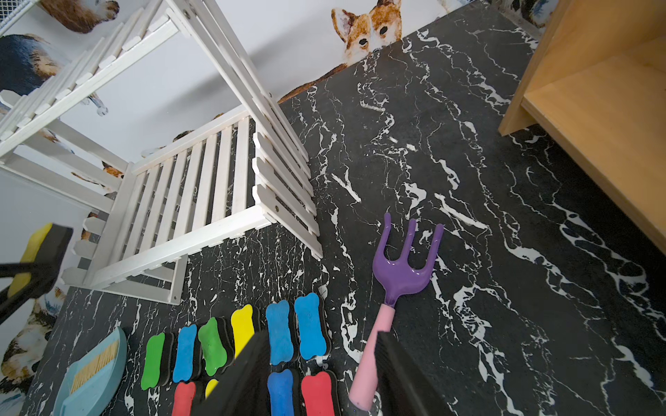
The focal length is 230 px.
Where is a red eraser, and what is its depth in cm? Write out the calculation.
Position in the image: (317, 386)
Edges: (302, 396), (336, 392)
Apparent size = sqrt((336 - 302)^2 + (396 - 392)^2) = 34 px
Physical size: about 4.1 cm
Depth = focal length * physical size / apparent size = 230 * 4.1 / 34 = 27.7 cm
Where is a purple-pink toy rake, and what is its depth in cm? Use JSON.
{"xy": [403, 280], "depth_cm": 28.6}
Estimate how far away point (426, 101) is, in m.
0.40
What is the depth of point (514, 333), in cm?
23.7
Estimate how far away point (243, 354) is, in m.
0.08
